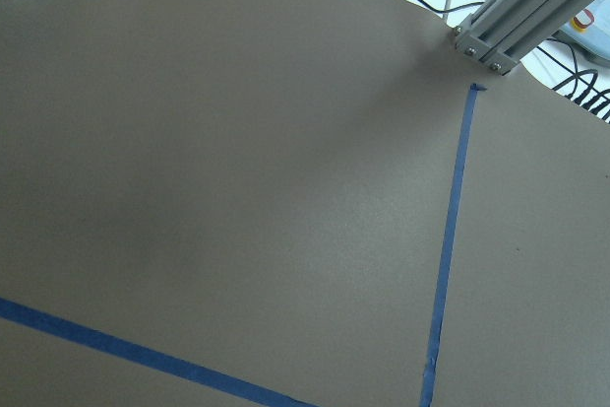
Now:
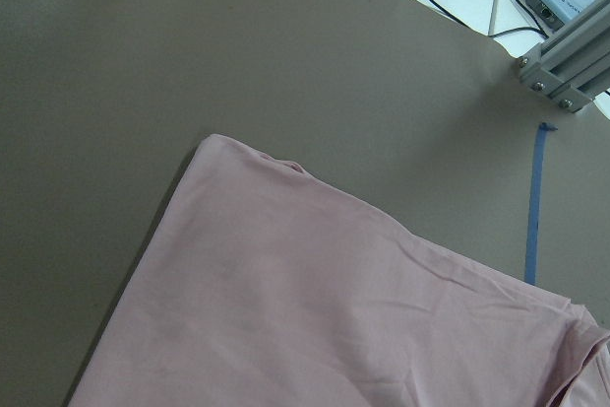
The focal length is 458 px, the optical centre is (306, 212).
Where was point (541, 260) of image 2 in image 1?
[464, 198]
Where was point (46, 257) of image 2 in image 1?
[45, 183]
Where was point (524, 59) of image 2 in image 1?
[458, 28]
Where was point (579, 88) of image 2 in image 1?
[505, 52]
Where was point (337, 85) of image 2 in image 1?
[287, 51]
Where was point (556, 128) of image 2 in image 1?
[485, 88]
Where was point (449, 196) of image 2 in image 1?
[383, 144]
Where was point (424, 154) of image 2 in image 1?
[363, 109]
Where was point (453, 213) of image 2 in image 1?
[386, 158]
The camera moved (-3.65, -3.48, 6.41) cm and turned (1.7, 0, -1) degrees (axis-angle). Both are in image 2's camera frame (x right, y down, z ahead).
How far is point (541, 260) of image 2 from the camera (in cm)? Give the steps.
In image 1: (464, 198)
Lens distortion: small
Corrected for the turn = (464, 198) rotated by (-1.7, 0, 1) degrees = (464, 214)
Parallax in x = 464 - 541 = -77 px
Pixels from centre = 464 - 306 = 158 px
Depth = (focal length × move right - pixels from centre × move ahead) / parallax = (458 × (-3.65) - 158 × 6.41) / (-77) = (-1671.7 - 1012.78) / (-77) = -2684.48 / (-77) = 34.9 cm
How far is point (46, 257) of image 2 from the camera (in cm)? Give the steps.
In image 1: (45, 183)
Lens distortion: small
Corrected for the turn = (45, 183) rotated by (-1.7, 0, 1) degrees = (46, 192)
Parallax in y = 192 - 257 = -65 px
Pixels from centre = 192 - 212 = -20 px
Depth = (focal length × move down - pixels from centre × move ahead) / parallax = (458 × (-3.48) - (-20) × 6.41) / (-65) = (-1593.84 - (-128.2)) / (-65) = -1465.64 / (-65) = 22.5 cm
